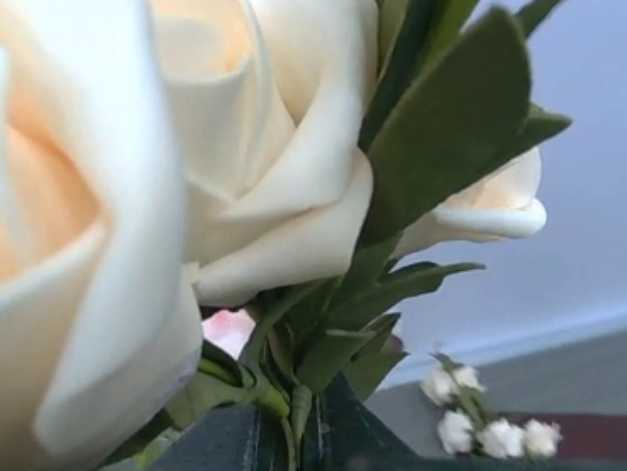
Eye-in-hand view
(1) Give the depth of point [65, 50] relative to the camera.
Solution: Around 7.0 cm
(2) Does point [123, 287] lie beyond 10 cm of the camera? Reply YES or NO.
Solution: NO
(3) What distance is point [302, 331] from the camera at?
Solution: Around 12.4 cm
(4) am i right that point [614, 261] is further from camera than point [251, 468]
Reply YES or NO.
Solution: YES
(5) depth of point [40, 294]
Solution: Around 6.7 cm
